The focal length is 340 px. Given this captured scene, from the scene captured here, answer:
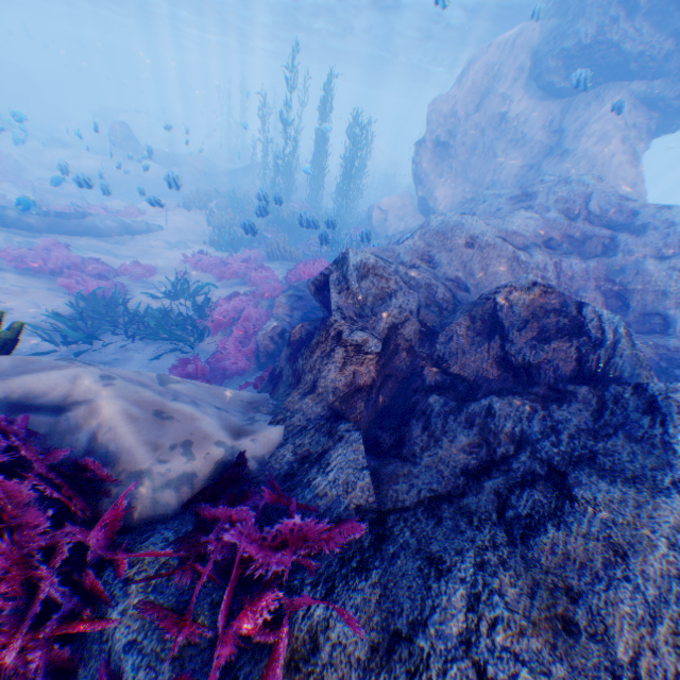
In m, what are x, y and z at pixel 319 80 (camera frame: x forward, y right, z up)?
(59.59, -3.63, 45.53)

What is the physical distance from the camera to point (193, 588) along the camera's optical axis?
7.52 feet

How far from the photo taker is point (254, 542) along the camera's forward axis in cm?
239

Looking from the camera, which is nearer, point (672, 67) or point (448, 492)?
point (448, 492)

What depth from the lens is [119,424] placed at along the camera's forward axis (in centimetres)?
289

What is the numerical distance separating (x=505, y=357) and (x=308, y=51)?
157 feet

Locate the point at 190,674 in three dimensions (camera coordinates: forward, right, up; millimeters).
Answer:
(1903, -836, -1871)

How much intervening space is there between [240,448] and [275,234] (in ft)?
48.3

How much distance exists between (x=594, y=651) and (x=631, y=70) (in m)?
17.7

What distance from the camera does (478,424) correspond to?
12.6ft

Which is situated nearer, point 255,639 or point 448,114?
point 255,639

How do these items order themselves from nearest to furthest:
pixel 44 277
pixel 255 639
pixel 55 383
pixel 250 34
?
pixel 255 639, pixel 55 383, pixel 44 277, pixel 250 34

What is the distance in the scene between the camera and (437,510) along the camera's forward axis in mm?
2838

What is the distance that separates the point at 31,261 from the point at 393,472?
1239 centimetres

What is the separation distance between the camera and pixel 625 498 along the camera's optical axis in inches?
99.8

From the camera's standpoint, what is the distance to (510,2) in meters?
17.8

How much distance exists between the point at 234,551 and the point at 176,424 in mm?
1389

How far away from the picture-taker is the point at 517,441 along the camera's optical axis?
347cm

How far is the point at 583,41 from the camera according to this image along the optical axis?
40.3ft

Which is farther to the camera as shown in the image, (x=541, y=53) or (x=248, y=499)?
(x=541, y=53)

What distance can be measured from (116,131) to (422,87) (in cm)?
4107

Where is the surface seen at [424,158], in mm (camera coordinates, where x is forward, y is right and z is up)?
(16344, 4060, 8708)

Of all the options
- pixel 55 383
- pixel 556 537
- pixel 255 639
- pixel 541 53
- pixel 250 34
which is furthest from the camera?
pixel 250 34
